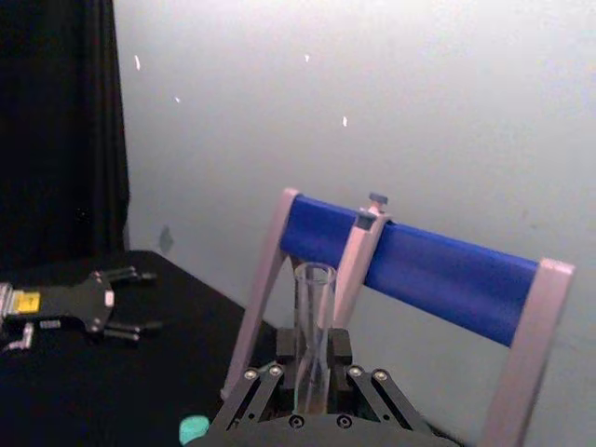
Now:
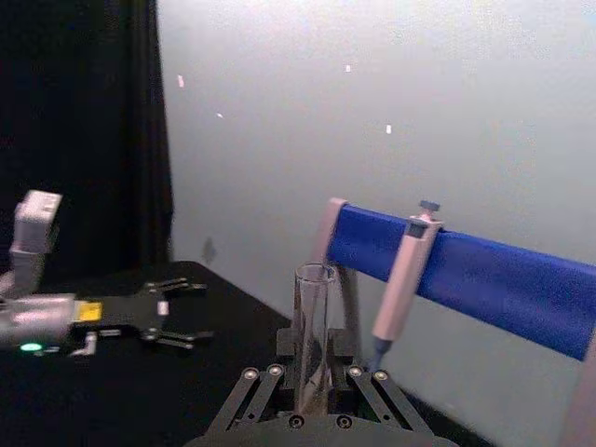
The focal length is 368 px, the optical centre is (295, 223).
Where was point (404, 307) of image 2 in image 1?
[351, 298]
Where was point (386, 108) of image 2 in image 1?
[344, 100]
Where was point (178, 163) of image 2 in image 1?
[134, 148]
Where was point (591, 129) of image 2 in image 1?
[531, 129]
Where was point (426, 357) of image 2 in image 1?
[376, 346]
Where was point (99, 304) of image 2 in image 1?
[37, 295]
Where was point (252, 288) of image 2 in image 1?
[209, 278]
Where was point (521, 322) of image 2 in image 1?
[459, 313]
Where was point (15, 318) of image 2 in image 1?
out of view
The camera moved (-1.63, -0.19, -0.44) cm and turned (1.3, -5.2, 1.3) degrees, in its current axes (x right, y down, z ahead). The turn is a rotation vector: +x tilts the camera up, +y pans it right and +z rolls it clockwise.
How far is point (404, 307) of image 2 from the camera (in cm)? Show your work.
In image 1: (351, 298)
Lens distortion: small
Without the rotation = (351, 298) rotated by (-1.3, 5.2, -1.3) degrees = (388, 307)
Parallax in x = 388 − 404 = -16 px
Pixels from centre = 388 − 295 = 93 px
Depth = (focal length × move right − pixels from centre × move ahead) ÷ parallax = (368 × (-1.63) − 93 × (-0.44)) ÷ (-16) = (-599.84 − (-40.92)) ÷ (-16) = -558.92 ÷ (-16) = 34.9 cm
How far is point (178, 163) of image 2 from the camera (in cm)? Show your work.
In image 1: (134, 148)
Lens distortion: small
Without the rotation = (134, 148) rotated by (-1.3, 5.2, -1.3) degrees = (171, 162)
Parallax in x = 171 − 178 = -7 px, too small to triangulate
Depth ≈ 97.0 cm
